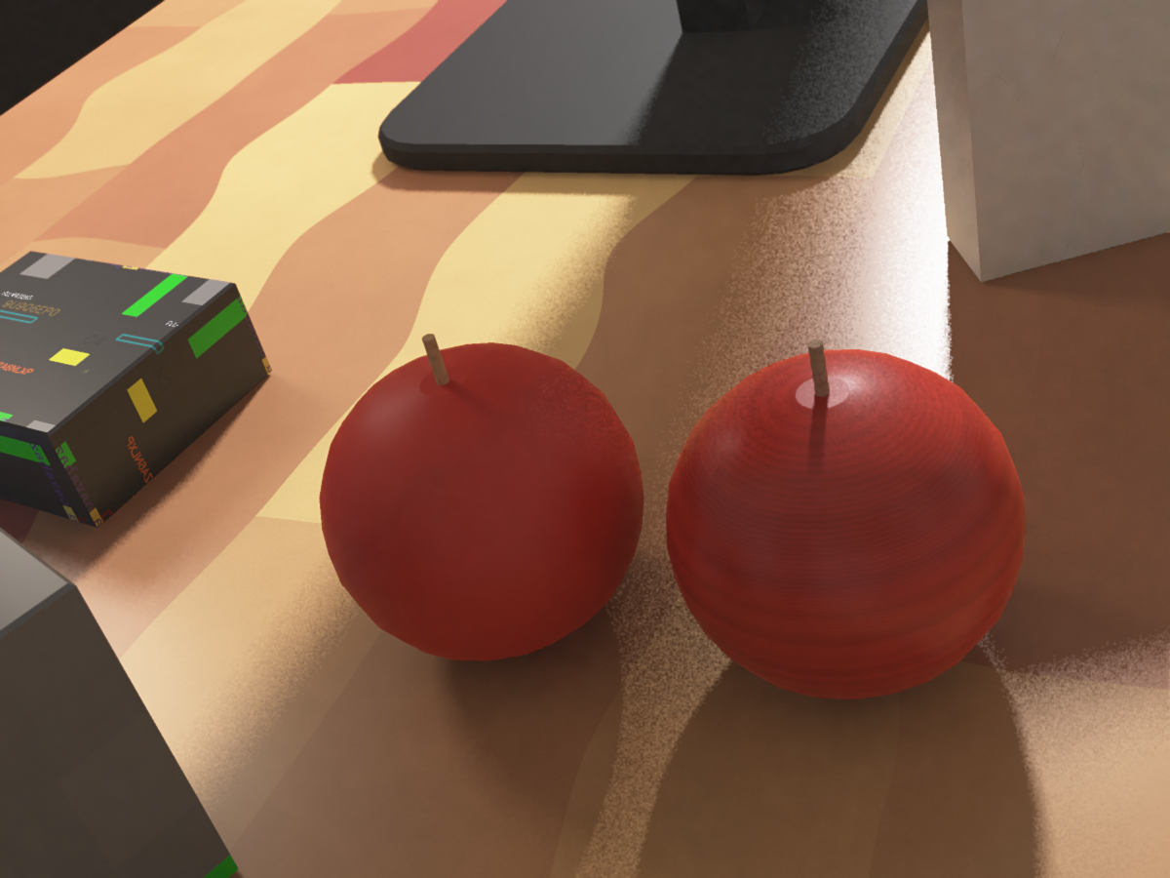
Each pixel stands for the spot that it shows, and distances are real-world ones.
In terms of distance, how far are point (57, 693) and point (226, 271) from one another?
25.4 cm

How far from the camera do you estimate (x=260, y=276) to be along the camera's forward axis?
0.46 metres

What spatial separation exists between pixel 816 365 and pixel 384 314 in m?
0.20

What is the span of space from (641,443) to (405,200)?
169 mm

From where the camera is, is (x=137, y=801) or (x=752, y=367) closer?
(x=137, y=801)

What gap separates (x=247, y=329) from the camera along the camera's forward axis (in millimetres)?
403

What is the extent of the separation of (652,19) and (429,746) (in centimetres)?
32.6

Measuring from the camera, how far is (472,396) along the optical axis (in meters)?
0.28

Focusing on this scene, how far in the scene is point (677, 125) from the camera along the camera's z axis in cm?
46.0

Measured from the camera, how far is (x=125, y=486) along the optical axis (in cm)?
37.7

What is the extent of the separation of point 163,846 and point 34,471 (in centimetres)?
14.2

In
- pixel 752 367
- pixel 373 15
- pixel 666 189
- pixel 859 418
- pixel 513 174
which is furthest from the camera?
pixel 373 15

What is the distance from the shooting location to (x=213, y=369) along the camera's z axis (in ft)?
1.30

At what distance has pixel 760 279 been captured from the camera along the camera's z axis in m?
0.40

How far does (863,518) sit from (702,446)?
0.112ft

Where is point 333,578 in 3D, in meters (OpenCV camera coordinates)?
(-0.057, 0.032, 0.337)

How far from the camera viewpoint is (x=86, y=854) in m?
0.25

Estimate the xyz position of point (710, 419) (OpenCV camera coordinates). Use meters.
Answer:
(0.022, -0.003, 0.264)

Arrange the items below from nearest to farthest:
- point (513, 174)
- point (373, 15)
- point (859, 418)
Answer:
point (859, 418)
point (513, 174)
point (373, 15)

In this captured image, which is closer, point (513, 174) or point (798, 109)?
point (798, 109)

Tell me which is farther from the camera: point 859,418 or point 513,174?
point 513,174

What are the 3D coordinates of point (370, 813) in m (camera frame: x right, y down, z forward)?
(-0.040, 0.070, 0.279)

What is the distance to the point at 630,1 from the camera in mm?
551
